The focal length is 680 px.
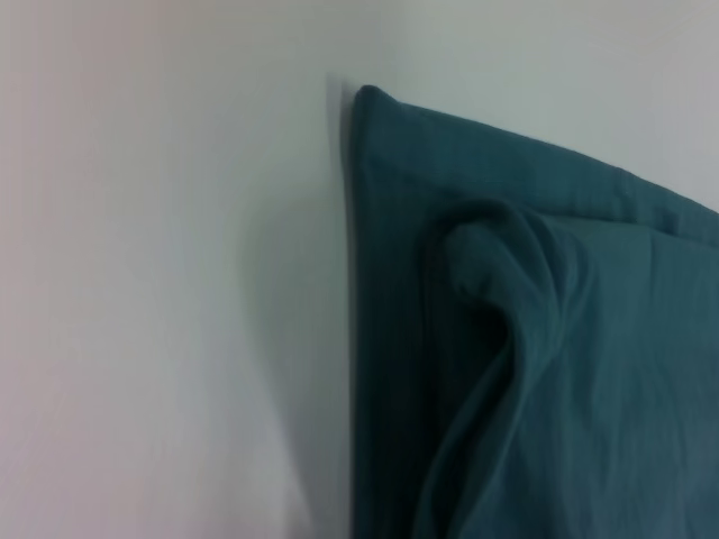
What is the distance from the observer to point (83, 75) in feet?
0.487

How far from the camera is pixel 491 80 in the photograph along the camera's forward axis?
25.3cm

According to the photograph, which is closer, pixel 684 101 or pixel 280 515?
pixel 280 515

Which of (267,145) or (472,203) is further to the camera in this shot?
(472,203)

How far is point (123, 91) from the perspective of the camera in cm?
15.4

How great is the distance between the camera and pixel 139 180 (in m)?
0.155

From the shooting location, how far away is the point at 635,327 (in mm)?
300

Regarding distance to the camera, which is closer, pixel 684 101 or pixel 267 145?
pixel 267 145

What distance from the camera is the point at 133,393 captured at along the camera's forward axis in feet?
0.493

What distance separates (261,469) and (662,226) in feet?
0.823

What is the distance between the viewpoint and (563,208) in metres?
0.277

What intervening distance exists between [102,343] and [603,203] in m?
0.229

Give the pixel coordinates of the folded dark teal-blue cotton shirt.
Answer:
[562, 372]

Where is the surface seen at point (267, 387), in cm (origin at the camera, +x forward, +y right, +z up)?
(17.6, -2.2, -2.9)

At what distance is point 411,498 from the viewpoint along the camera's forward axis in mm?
202

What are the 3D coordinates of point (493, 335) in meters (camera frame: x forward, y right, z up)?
(0.197, 0.041, -0.018)

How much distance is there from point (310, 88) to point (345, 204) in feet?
0.112

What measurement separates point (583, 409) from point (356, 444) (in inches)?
4.49
